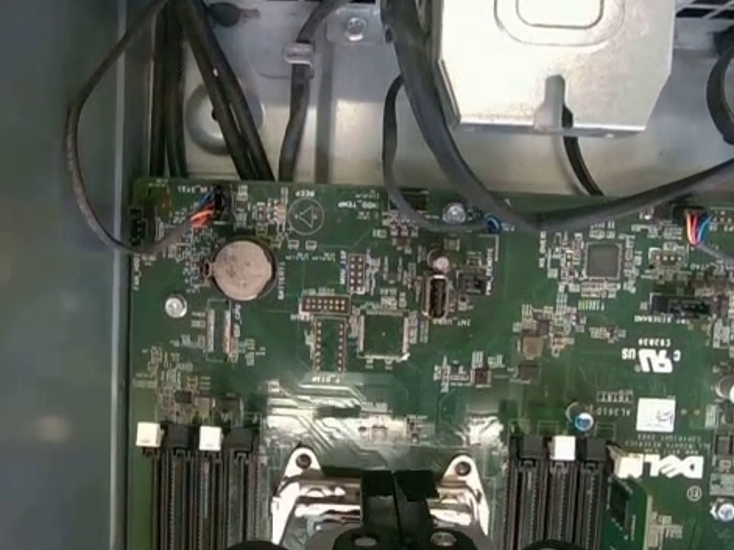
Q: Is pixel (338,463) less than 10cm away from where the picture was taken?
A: No
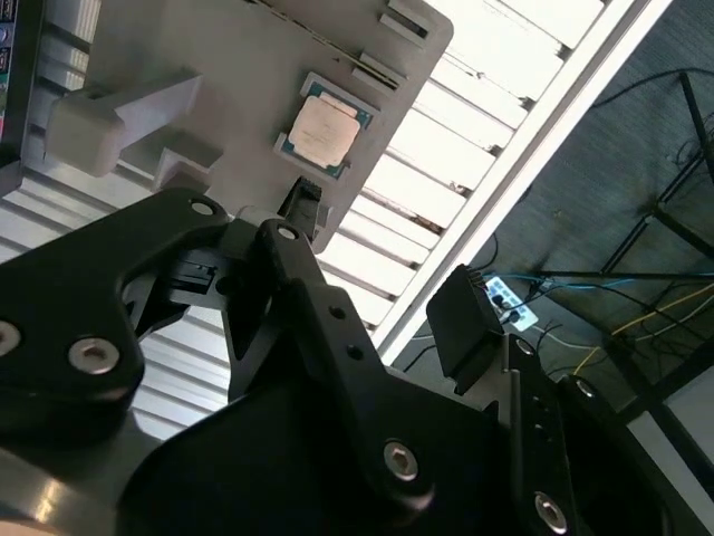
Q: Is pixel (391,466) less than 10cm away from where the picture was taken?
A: Yes
